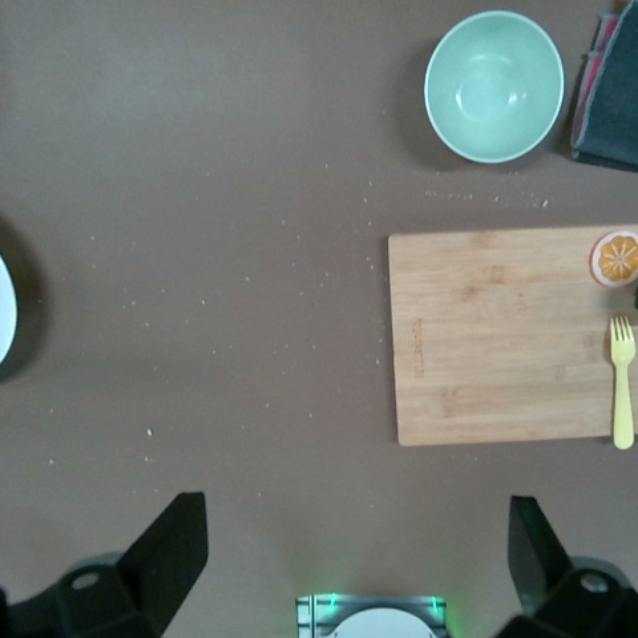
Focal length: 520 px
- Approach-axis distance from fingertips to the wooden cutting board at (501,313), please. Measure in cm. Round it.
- 38 centimetres
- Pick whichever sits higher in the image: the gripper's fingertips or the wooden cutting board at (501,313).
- The wooden cutting board at (501,313)
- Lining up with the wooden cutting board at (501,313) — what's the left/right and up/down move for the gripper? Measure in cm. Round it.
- Right by 12 centimetres; up by 2 centimetres
